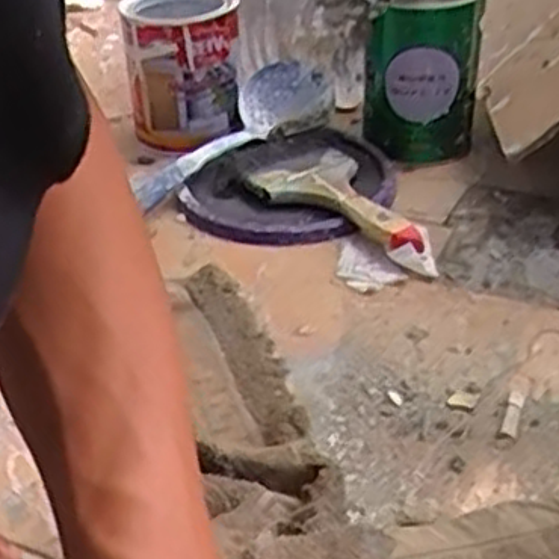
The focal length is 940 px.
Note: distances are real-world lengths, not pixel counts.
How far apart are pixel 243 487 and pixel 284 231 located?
29.8 cm

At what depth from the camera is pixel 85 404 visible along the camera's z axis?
1.087 feet

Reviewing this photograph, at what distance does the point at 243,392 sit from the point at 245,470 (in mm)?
89

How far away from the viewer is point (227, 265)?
706 mm

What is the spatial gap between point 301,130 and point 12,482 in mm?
445

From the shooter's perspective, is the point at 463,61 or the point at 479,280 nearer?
the point at 479,280

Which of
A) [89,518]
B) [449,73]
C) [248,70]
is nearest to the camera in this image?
[89,518]

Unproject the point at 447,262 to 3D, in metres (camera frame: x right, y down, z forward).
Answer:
(0.128, -0.013, 0.720)

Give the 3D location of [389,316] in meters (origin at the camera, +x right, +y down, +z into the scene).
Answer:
(0.076, 0.026, 0.656)

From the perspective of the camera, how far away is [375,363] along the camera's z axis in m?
0.61

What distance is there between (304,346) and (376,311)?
6.8 cm

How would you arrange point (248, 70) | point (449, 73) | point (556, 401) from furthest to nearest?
point (248, 70) → point (449, 73) → point (556, 401)

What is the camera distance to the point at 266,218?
0.75 metres

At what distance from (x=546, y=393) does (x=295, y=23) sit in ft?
1.48

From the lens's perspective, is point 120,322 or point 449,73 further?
point 449,73

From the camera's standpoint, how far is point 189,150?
0.84m

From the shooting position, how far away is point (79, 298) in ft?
1.11

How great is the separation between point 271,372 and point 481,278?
18.5cm

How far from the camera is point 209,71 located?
836 mm

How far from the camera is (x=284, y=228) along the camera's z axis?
742 mm

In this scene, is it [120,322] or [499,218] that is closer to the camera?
[120,322]

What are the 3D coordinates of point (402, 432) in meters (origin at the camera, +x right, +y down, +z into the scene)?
(0.073, 0.091, 0.555)

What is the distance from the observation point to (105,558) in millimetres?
305
